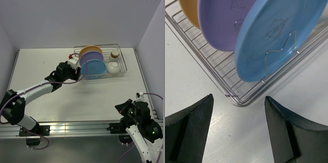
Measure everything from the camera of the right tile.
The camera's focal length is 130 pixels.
Query: how far ahead of the gripper tips is the rack @ x=216, y=84 along its axis
Give it in mm. Number only.
Result: 112
Query: Figure out whether the rack @ x=216, y=84 lies left or right of the hand.
Result: left
